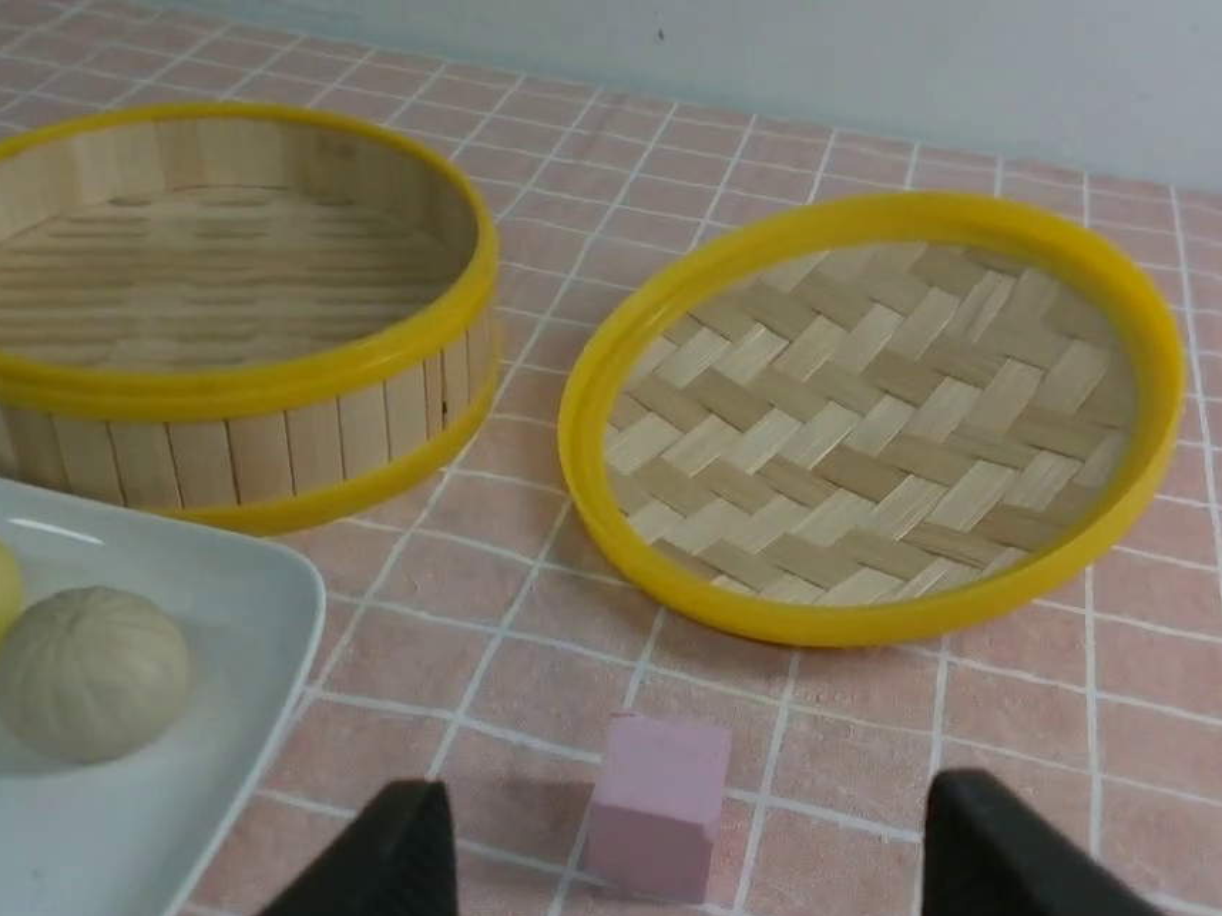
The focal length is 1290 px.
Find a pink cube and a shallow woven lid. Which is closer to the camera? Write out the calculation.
Pink cube: pixel (654, 814), depth: about 33.8 cm
Shallow woven lid: pixel (869, 425), depth: about 49.3 cm
Compare the depths: 33.8 < 49.3
Closer to the camera: pink cube
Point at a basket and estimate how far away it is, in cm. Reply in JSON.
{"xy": [191, 275], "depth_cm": 54.0}
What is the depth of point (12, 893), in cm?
34.1
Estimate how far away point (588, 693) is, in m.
0.412
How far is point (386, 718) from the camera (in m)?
0.400
